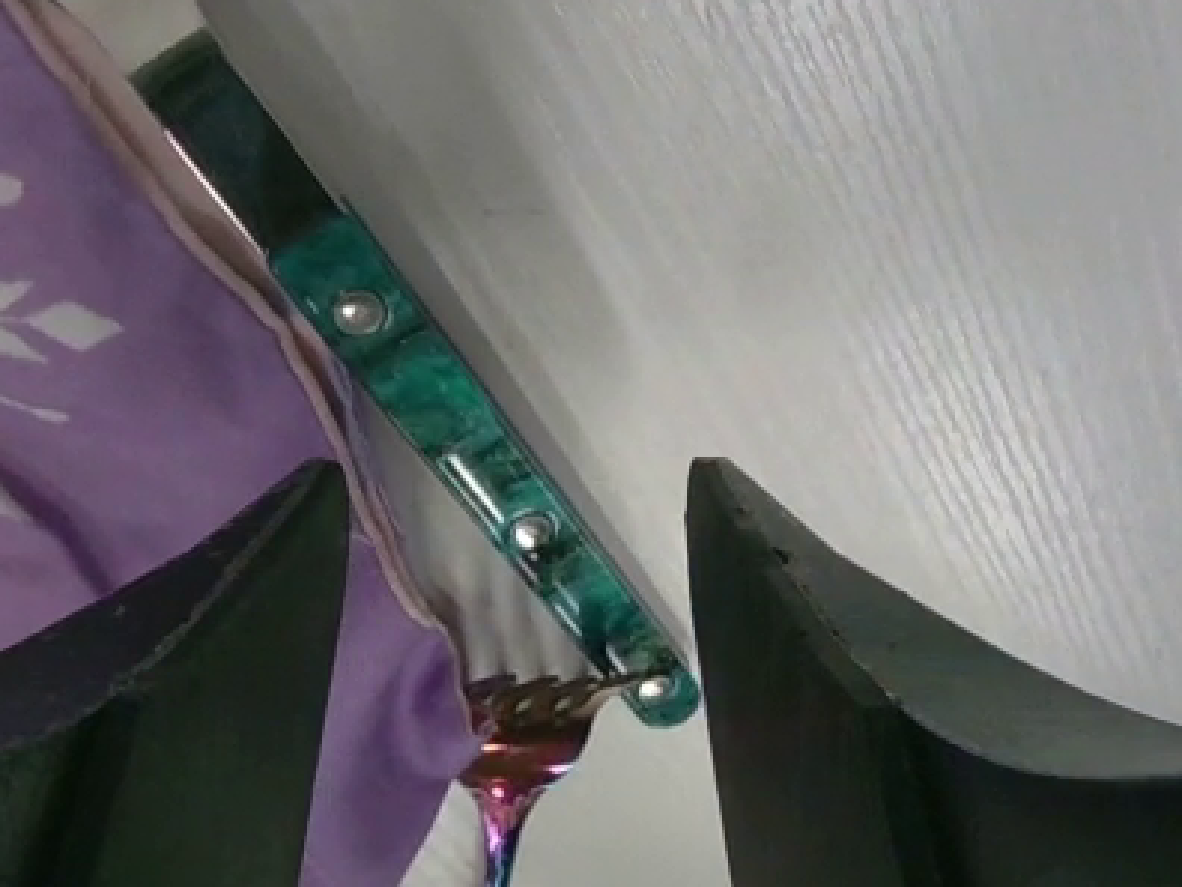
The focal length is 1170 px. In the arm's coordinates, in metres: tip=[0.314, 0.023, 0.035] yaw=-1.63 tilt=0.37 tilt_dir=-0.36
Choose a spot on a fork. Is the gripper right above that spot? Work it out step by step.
Fork: at (532, 724)
Going straight down, the gripper lands at: (504, 426)
Gap right in the image ≈ 0.004 m
Gap up in the image ≈ -0.059 m
Image right, in the arm's axes = (cos(yaw), sin(yaw)) = (cos(-1.63), sin(-1.63)) = (-0.059, -0.998)
Image up, in the arm's axes = (-sin(yaw), cos(yaw)) = (0.998, -0.059)
Move = gap right · image right + gap up · image up = 0.004 · (-0.059, -0.998) + (-0.059) · (0.998, -0.059) = (-0.059, -0.001) m
New position = tip + move = (0.314, 0.023) + (-0.059, -0.001) = (0.255, 0.022) m
Distance to move = √((-0.059)² + (-0.001)²) = 0.059 m
Lined up (within 0.02 m)? 0.059 ≥ 0.02, so no
